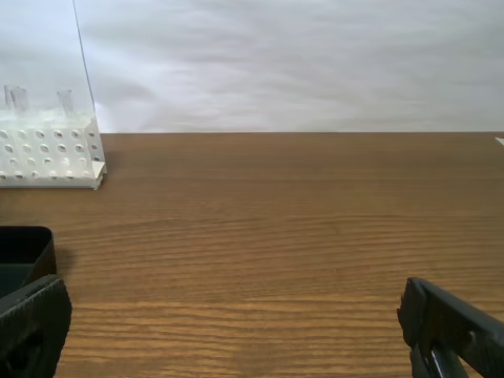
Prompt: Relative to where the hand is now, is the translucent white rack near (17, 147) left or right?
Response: Left

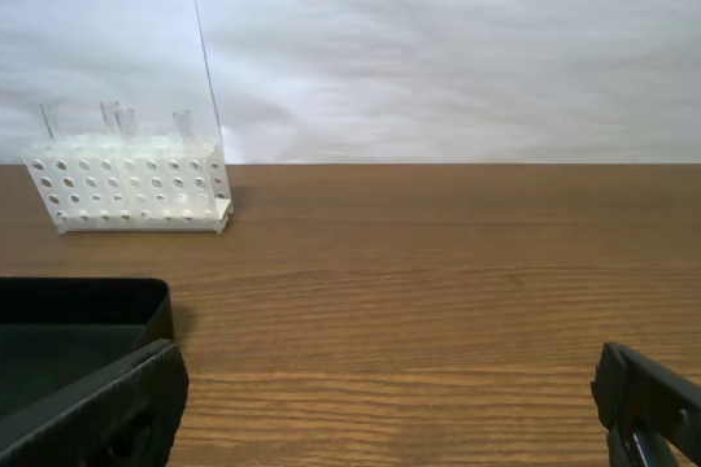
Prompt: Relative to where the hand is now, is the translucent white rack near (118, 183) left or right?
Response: Left

